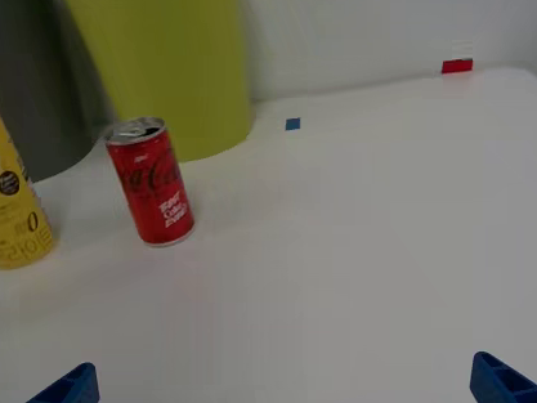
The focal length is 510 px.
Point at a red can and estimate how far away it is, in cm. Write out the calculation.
Pixel: (148, 179)
Endpoints: (129, 119), (173, 242)
Size in the image = √((173 − 129)² + (242 − 119)²) = 131 px
Actual size ≈ 11.3 cm
Distance from the camera = focal length × actual size ÷ size in the image = 510 × 11.3 ÷ 131 = 44.0 cm
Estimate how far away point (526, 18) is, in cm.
66.4
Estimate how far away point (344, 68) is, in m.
0.702
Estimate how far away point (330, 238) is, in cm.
42.6
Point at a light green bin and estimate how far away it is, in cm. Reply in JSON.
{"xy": [160, 37], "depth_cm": 51.4}
